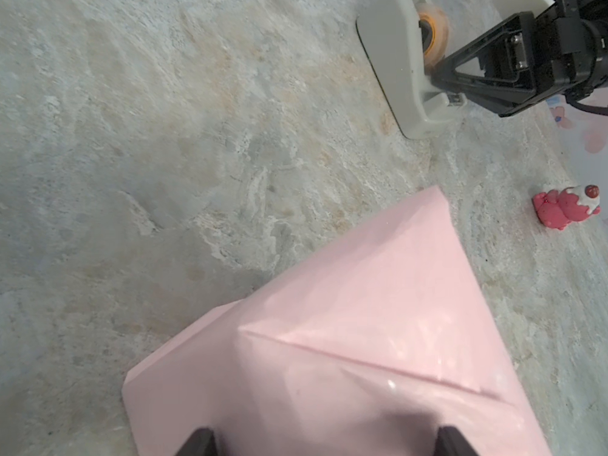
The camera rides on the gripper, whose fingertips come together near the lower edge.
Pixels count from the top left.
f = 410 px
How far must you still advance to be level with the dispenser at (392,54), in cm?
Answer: Still 31.1 centimeters.
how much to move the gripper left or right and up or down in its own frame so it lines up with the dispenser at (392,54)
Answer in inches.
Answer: The gripper should go 2.4 inches to the right and 1.7 inches up.
